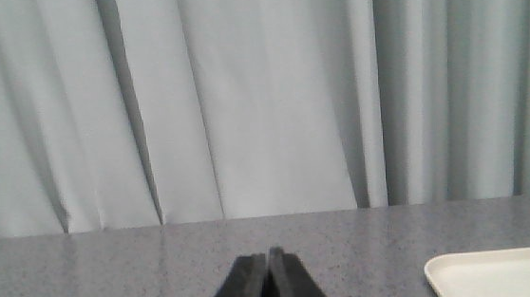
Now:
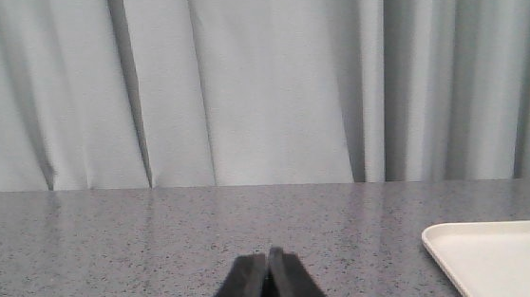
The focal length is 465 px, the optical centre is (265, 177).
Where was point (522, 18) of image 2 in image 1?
[511, 41]
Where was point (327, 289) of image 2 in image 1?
out of view
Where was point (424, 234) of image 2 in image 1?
[426, 268]
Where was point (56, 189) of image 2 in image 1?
[71, 232]
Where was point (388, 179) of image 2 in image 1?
[391, 203]
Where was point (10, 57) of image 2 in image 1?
[21, 110]
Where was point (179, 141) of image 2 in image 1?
[187, 179]
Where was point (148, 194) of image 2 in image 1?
[160, 232]
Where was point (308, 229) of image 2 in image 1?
[315, 264]
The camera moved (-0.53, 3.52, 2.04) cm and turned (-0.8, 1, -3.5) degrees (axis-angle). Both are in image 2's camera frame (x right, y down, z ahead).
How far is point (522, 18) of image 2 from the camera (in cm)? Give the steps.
Match in image 1: (511, 41)
Lens distortion: small
With the camera's turn undone = (511, 41) rotated by (0.8, -1, 3.5) degrees = (510, 50)
Disparity in y = 50 - 18 = 32 px
Pixels from centre = 50 - 177 = -127 px
Depth = (focal length * move down - pixels from centre * move ahead) / disparity = (465 * 3.52 - (-127) * 2.04) / 32 = (1636.8 - (-259.08)) / 32 = 1895.88 / 32 = 59.2 cm
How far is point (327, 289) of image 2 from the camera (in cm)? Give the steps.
Match in image 1: out of view, so can't triangulate
Depth by eye: about 35.8 cm
